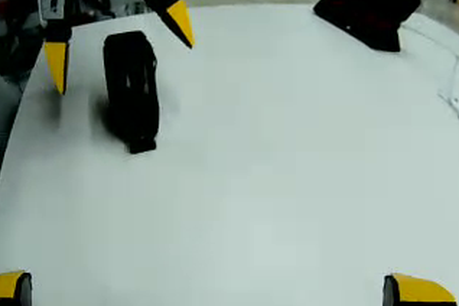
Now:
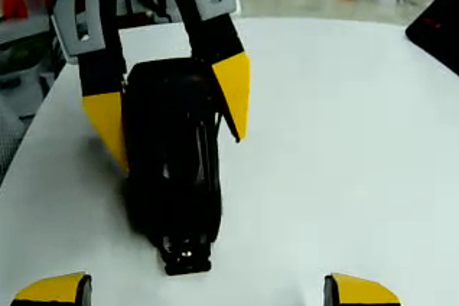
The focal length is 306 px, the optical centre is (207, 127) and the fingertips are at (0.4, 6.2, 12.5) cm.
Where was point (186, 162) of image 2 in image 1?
[143, 79]
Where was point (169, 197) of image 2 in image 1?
[129, 104]
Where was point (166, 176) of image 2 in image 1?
[128, 86]
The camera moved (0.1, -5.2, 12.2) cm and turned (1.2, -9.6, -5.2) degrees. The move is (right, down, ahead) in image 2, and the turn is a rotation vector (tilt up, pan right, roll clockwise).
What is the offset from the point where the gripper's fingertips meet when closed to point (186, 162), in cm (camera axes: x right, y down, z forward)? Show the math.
Same point in image 1: (143, 79)
Lens distortion: small
With the camera's turn undone = (143, 79) rotated by (-1.2, 9.6, 5.2) degrees = (199, 83)
Disparity in y = 83 - 162 = -79 px
Pixels from centre = 83 - 127 = -44 px
Depth = (focal length · move down - pixels from centre · move ahead) / disparity = (306 · (-5.2) - (-44) · 12.2) / (-79) = (-1591.2 - (-536.8)) / (-79) = -1054.4 / (-79) = 13.3 cm
Right of the camera = (x - centre x) · depth / focal length = (186 - 207) · 13.3 / 306 = -0.9 cm
Down from the camera = (y - centre y) · depth / focal length = (162 - 127) · 13.3 / 306 = 1.5 cm
Offset = (right, down, depth) - fingertips = (-0.9, 1.5, 13.3) - (0.4, 6.2, 12.5) = (-1.3, -4.7, 0.8) cm
Between the fingers? no
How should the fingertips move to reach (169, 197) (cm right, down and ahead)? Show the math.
Same point in image 1: (129, 104)
Lens distortion: small
With the camera's turn undone = (129, 104) rotated by (-1.2, 9.6, 5.2) degrees = (184, 106)
Disparity in y = 106 - 197 = -91 px
Pixels from centre = 106 - 127 = -21 px
Depth = (focal length · move down - pixels from centre · move ahead) / disparity = (306 · (-5.2) - (-21) · 12.2) / (-91) = (-1591.2 - (-256.2)) / (-91) = -1335 / (-91) = 14.7 cm
Right of the camera = (x - centre x) · depth / focal length = (169 - 207) · 14.7 / 306 = -1.8 cm
Down from the camera = (y - centre y) · depth / focal length = (197 - 127) · 14.7 / 306 = 3.4 cm
Offset = (right, down, depth) - fingertips = (-1.8, 3.4, 14.7) - (0.4, 6.2, 12.5) = (-2.2, -2.8, 2.2) cm
Between the fingers? no
